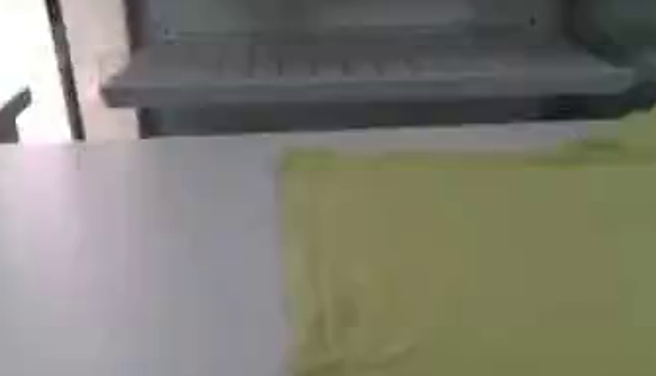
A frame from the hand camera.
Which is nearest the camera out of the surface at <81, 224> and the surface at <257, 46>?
The surface at <81, 224>
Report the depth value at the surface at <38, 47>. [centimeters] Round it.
Roughly 165 centimeters
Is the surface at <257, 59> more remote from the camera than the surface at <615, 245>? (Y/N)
Y
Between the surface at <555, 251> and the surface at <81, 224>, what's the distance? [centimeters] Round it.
Roughly 33 centimeters
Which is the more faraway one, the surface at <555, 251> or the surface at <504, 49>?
The surface at <504, 49>
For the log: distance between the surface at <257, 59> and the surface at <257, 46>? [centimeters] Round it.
Roughly 10 centimeters
